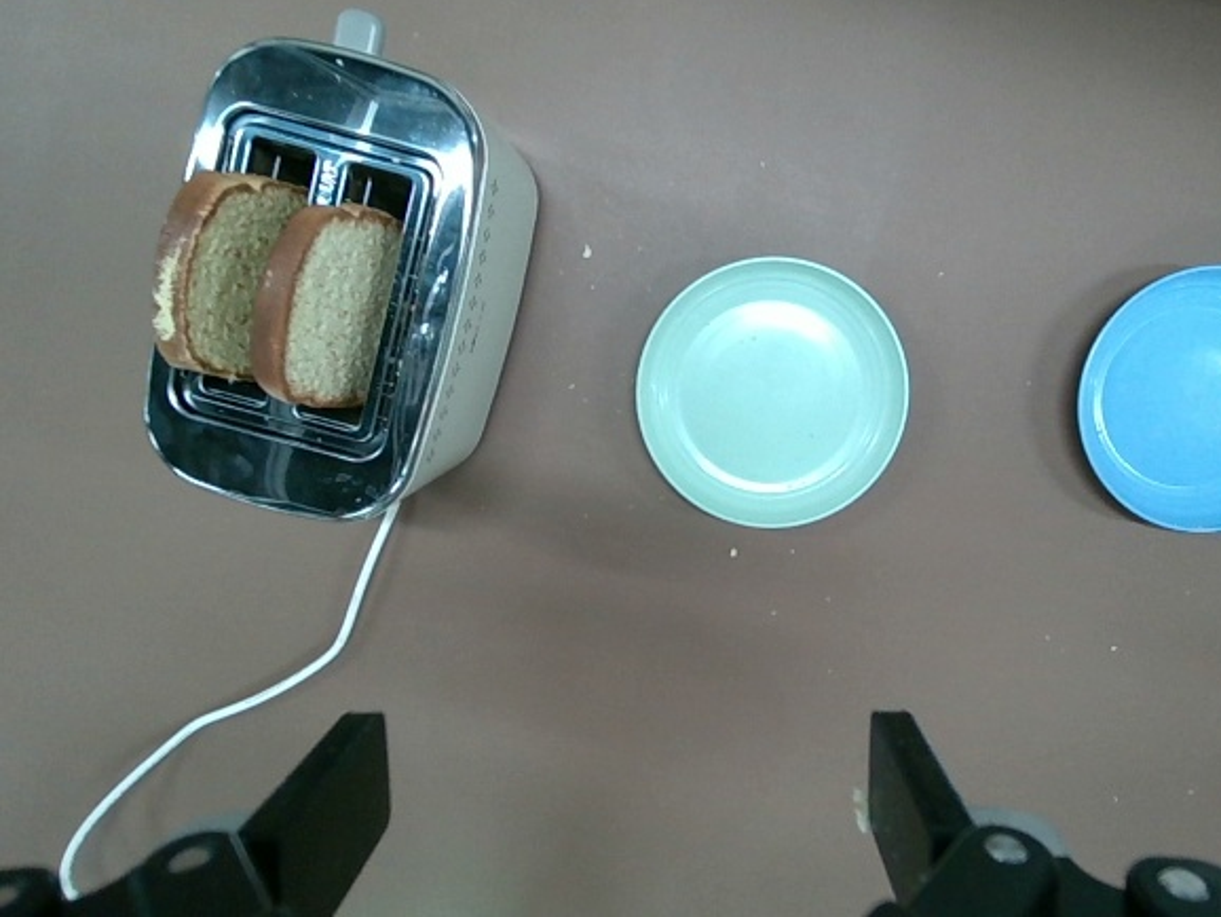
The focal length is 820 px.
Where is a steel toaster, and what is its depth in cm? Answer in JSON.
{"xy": [330, 119], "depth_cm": 42.0}
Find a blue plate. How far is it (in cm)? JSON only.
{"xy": [1213, 372], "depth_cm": 60.9}
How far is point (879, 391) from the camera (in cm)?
60.6
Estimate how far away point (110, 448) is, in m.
0.626
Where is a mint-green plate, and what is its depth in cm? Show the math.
Position in the image: (772, 368)
Opposite edges: (636, 393), (907, 393)
Size in pixels = 907 - 636 = 271 px
Actual size ≈ 19.8 cm
Depth = focal length · actual size / size in pixels = 820 · 19.8 / 271 = 59.9 cm
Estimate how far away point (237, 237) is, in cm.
40.9
